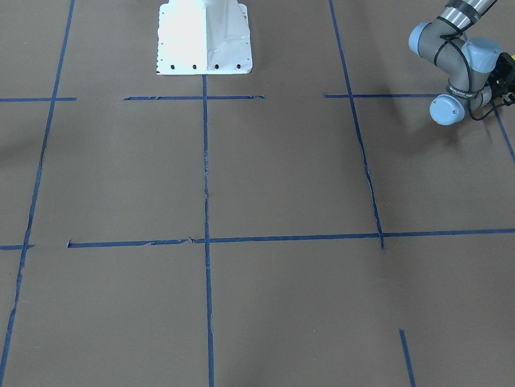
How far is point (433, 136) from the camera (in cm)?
97.7
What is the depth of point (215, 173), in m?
0.904
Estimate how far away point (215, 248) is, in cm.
82.8
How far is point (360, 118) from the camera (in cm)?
99.4
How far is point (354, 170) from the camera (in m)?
0.924
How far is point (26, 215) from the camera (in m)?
0.841
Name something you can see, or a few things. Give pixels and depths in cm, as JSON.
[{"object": "white pedestal column with base", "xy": [195, 37], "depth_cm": 99.5}]
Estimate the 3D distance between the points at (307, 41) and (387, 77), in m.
0.253
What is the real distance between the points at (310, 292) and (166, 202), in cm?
38.2
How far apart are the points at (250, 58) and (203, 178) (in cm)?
39.6
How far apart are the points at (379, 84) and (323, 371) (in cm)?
76.8
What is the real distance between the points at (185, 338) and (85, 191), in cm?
41.1
